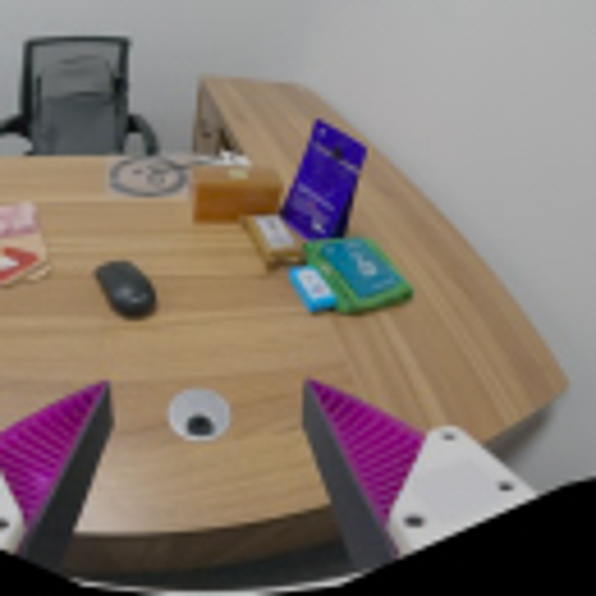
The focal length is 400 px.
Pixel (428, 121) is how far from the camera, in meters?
1.004 meters.
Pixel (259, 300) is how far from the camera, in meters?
0.578 meters.
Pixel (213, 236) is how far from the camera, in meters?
0.653 meters.
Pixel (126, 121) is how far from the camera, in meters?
1.190 meters.
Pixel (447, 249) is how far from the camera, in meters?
0.837 meters.
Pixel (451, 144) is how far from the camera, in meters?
0.949 meters.
